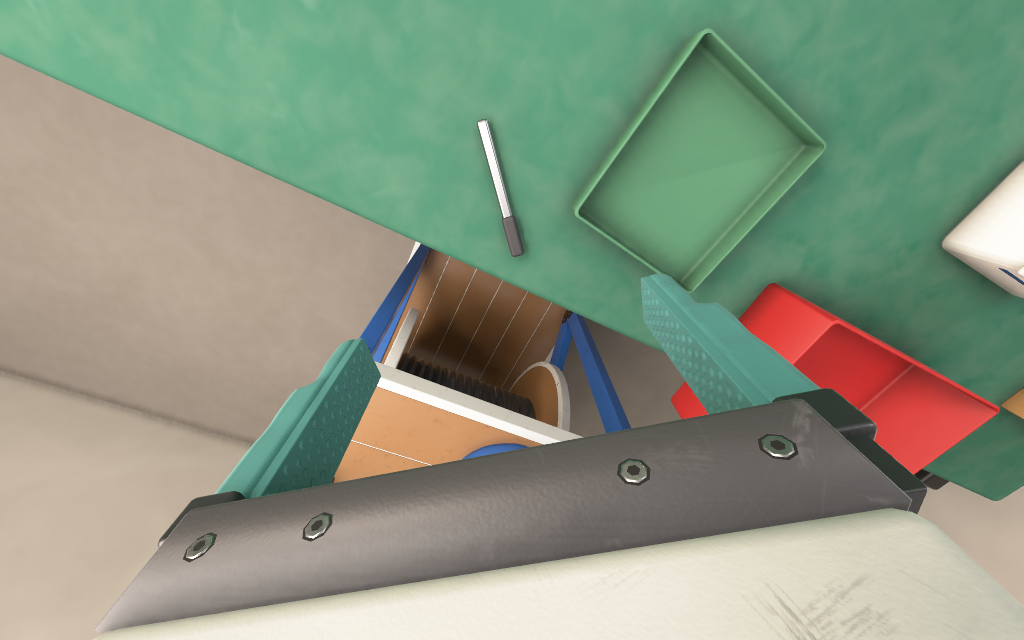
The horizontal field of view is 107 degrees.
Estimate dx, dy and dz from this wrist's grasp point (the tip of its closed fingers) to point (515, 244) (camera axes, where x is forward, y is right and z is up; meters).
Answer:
(0.342, 0.008, 0.103)

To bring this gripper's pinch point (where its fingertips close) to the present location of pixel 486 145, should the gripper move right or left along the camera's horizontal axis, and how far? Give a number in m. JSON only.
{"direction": "left", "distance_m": 0.026}

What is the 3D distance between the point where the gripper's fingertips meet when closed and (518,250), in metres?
0.359

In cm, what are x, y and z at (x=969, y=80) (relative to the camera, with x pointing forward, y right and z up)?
(43.2, 52.3, 27.4)

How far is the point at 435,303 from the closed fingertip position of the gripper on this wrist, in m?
1.063

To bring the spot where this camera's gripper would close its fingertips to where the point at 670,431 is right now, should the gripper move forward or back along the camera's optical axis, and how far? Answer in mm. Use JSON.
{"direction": "back", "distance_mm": 91}

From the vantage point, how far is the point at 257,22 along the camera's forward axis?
15.35 inches

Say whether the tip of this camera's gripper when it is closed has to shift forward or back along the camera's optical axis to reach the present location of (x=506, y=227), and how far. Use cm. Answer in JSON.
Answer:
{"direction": "forward", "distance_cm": 33.2}

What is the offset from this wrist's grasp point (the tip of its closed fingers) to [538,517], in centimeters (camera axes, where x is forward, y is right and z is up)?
(-9.9, 0.7, -2.4)

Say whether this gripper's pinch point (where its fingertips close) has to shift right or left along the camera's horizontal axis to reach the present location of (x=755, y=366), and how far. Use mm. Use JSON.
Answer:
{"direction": "right", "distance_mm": 59}

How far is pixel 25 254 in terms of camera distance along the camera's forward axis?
4.041 ft

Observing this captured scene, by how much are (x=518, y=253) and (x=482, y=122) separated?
0.159 m

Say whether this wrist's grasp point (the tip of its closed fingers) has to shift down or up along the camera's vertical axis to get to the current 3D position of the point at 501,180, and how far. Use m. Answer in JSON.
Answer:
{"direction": "up", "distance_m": 0.174}

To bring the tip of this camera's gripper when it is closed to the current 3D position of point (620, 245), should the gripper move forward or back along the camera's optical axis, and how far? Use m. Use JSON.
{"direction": "forward", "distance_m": 0.322}

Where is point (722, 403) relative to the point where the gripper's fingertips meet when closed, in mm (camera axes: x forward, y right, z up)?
(-61, 55, -17)

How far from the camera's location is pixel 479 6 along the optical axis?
1.276ft

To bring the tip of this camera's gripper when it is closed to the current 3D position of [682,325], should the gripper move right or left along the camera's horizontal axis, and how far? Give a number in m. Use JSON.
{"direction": "right", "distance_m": 0.053}

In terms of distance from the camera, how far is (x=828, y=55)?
1.369 ft
